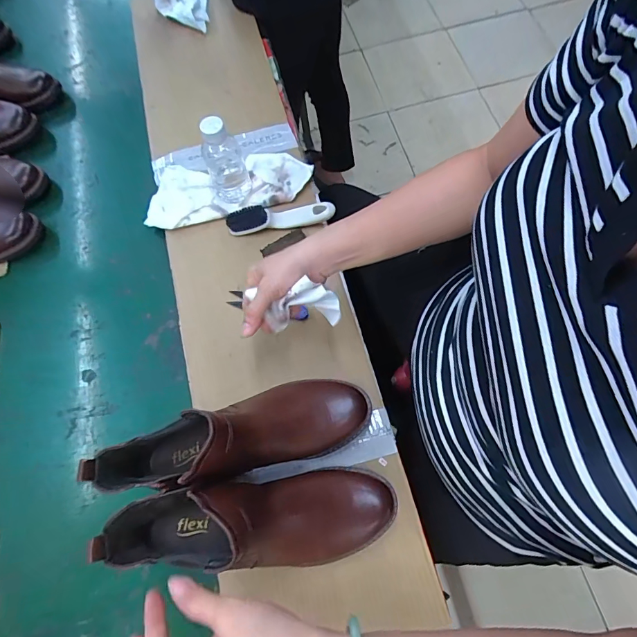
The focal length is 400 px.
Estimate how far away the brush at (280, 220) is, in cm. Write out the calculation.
Edges: (226, 223), (335, 209)
Actual span parallel to the image plane ≈ 16.9 cm
Span in pixels = √((335 − 226)² + (223 − 209)²) = 110 px
Depth = focal length × actual span / span in pixels = 400 × 16.9 / 110 = 61.5 cm
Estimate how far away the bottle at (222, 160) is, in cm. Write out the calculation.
Edges: (208, 116), (240, 205)
Actual span parallel to the image plane ≈ 13.9 cm
Span in pixels = √((240 − 208)² + (205 − 116)²) = 95 px
Depth = focal length × actual span / span in pixels = 400 × 13.9 / 95 = 58.5 cm
